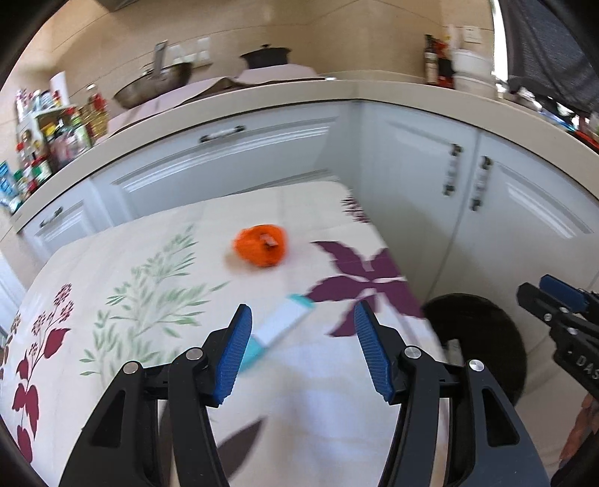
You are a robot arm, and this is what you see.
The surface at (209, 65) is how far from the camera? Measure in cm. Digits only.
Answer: 72.6
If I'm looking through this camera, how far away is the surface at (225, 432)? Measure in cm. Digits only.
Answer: 11.4
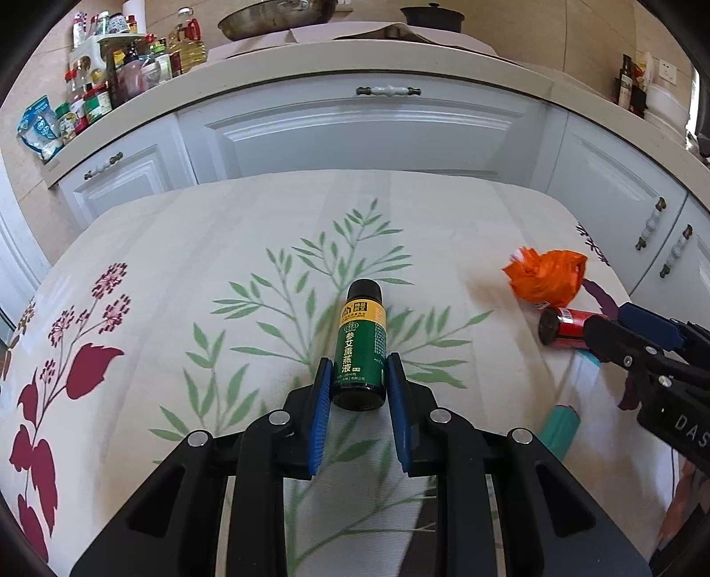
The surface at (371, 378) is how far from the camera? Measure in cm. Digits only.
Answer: 10.4
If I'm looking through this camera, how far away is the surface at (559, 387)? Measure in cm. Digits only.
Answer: 11.8
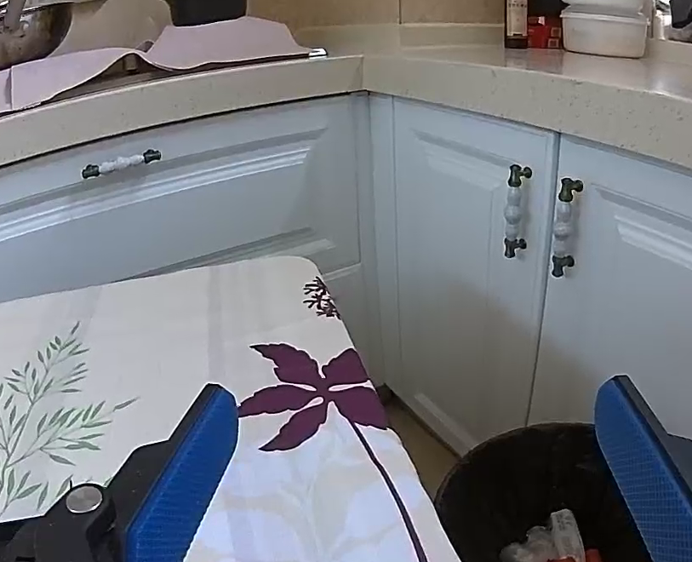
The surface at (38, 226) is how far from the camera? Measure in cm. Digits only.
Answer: 66.5
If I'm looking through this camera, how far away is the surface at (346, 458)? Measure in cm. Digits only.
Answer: 29.8
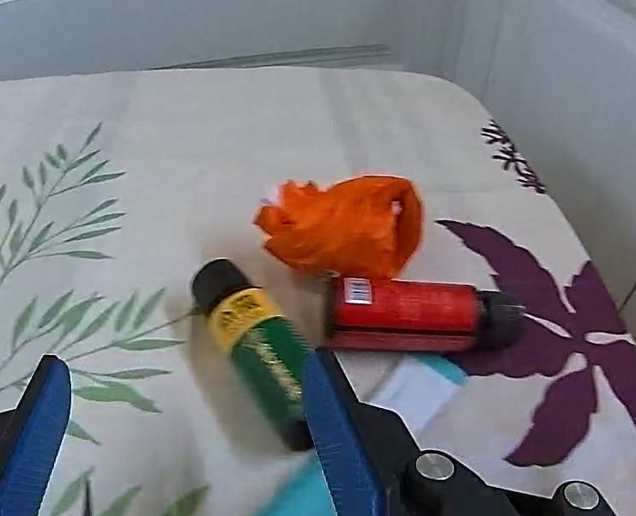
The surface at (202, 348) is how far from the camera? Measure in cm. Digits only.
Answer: 17.6
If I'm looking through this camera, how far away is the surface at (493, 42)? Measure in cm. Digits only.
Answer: 65.5
